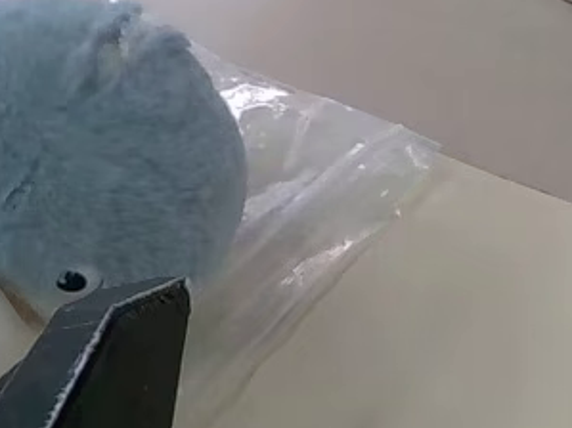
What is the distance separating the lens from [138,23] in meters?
0.148

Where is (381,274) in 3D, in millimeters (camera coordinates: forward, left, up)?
(192, -25, -16)

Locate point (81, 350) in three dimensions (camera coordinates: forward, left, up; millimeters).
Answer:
(71, 19, -13)

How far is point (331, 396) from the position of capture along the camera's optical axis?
0.162m

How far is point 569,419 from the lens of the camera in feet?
0.531

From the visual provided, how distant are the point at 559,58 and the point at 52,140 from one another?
207mm

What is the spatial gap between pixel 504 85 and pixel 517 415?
139 mm

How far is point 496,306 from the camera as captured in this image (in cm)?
18.7

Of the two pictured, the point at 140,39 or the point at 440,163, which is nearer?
the point at 140,39

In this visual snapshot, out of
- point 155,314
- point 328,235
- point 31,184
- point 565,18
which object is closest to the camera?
point 155,314

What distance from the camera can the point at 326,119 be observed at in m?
0.237

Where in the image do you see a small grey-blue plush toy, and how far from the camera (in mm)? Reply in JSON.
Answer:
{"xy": [48, 169], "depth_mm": 143}

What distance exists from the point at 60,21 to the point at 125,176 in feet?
0.100

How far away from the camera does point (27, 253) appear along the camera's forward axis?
14.5cm

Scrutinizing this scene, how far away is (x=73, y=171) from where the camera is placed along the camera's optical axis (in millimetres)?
143

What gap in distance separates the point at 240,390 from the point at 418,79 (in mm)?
142

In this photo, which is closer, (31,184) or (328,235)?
(31,184)

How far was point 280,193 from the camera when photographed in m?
0.212
